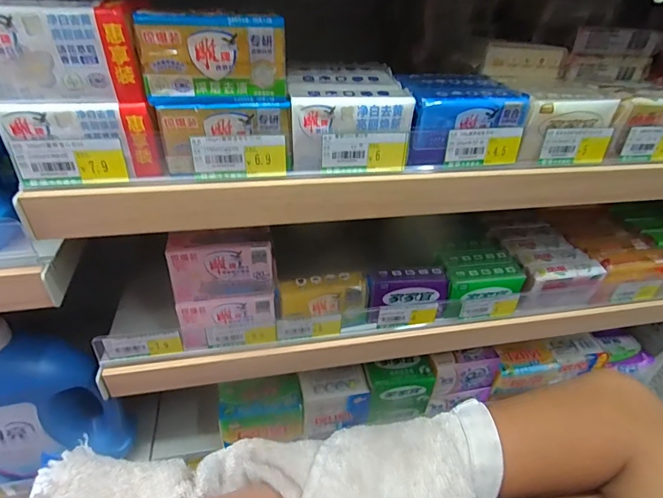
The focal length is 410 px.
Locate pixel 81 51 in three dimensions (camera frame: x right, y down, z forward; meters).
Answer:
(-0.179, -0.142, 0.297)

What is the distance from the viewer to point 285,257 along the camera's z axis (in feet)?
4.378

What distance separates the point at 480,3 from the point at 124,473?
64.1 centimetres

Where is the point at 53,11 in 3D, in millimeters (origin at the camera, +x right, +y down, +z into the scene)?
(-189, -161, 282)

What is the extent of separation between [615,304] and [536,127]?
378mm

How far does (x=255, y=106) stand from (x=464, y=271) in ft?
1.131

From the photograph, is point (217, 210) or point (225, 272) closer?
point (217, 210)

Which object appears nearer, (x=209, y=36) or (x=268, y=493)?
(x=268, y=493)

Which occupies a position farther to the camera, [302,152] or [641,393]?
[302,152]

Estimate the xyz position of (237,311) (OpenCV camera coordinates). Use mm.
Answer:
(-109, 73, 475)

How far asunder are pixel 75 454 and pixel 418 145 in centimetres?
34.9

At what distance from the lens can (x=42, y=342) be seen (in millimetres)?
514

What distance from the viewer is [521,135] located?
404mm

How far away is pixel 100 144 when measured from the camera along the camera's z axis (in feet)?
1.087

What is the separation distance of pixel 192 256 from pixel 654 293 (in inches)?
26.21

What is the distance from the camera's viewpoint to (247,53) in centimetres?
31.6

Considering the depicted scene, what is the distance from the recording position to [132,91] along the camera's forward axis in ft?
1.046

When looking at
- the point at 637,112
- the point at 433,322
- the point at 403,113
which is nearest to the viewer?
the point at 403,113

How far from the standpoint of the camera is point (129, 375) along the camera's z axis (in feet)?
1.573

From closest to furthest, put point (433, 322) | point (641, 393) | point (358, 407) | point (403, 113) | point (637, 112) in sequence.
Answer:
point (641, 393)
point (403, 113)
point (637, 112)
point (433, 322)
point (358, 407)

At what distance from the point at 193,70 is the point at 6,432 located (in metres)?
0.528

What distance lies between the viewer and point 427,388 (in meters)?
0.643

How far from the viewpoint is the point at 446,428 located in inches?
10.74
